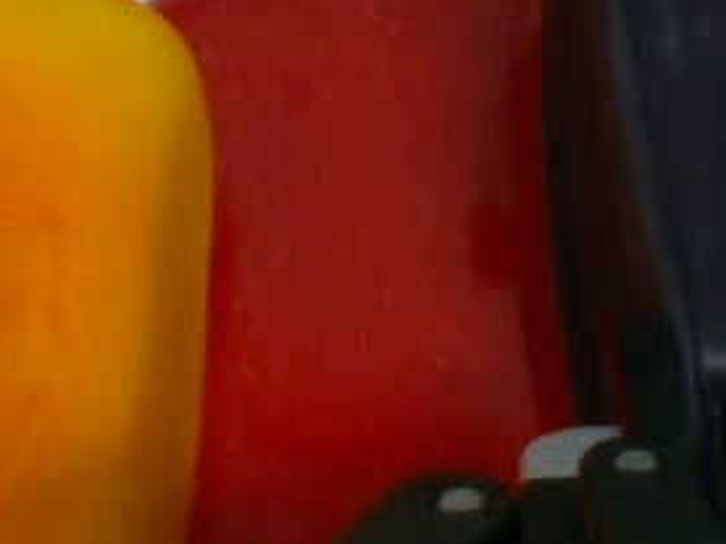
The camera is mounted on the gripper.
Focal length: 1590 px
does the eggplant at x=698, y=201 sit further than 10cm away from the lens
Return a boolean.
true
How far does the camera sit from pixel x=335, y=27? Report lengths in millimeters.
~276mm
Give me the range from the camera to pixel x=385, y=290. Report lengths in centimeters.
~26.0cm
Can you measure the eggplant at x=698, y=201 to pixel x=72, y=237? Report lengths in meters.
~0.082m
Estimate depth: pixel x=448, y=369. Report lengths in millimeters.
~256mm
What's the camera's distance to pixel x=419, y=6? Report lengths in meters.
~0.277m
